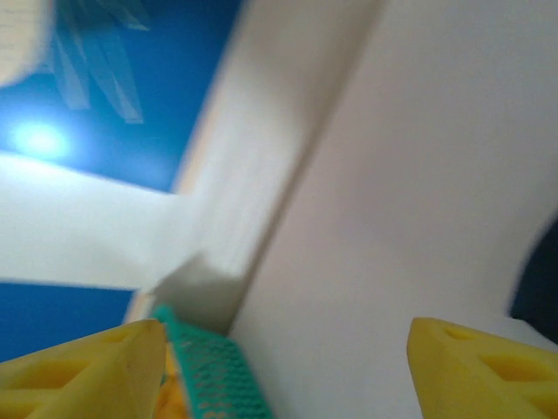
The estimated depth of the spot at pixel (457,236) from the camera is 25 centimetres.
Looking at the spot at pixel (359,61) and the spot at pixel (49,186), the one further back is the spot at pixel (359,61).
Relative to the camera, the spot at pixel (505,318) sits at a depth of 22 centimetres.
